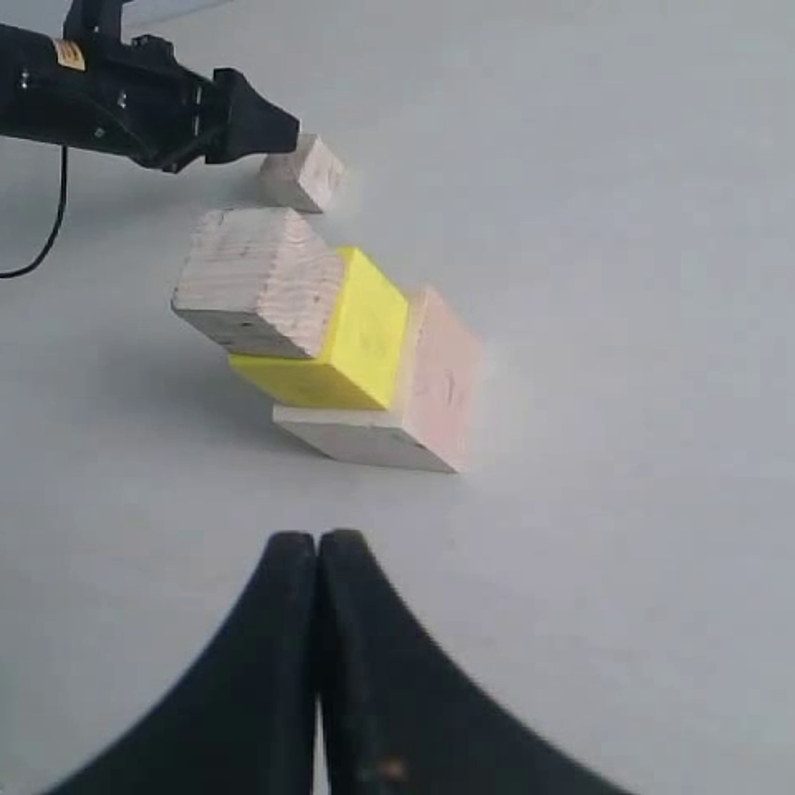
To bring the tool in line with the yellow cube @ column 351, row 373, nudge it right.
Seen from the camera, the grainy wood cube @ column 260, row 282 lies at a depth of 32.7 cm.
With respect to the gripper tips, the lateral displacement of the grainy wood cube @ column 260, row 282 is 1.8 cm left.
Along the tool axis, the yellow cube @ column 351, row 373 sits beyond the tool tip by 24.5 cm.
